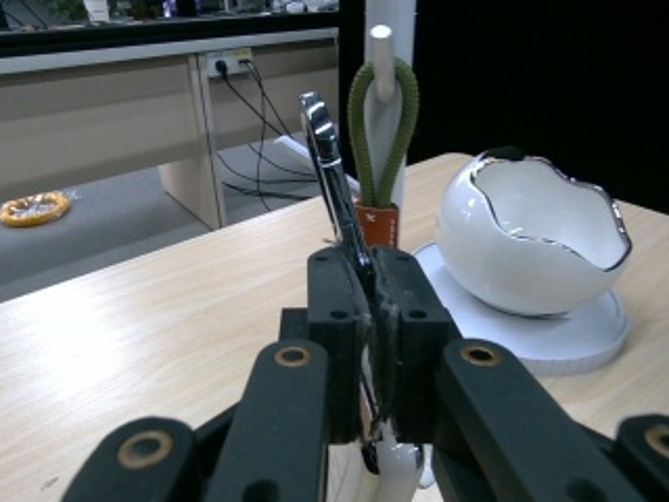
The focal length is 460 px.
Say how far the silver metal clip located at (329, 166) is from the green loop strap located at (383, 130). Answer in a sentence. Going straight from the silver metal clip located at (329, 166) to the green loop strap located at (383, 130) covers 0.105 m.
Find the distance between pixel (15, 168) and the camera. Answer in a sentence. Pixel (15, 168) sits 1.308 m from the camera.
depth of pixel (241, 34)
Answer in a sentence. Along the camera's viewing axis, pixel (241, 34) is 1.458 m out.
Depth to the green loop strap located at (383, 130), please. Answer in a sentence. As far as I can tell, the green loop strap located at (383, 130) is 0.200 m from the camera.
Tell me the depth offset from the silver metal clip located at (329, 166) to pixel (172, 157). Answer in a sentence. The extra depth of pixel (172, 157) over the silver metal clip located at (329, 166) is 1.504 m.
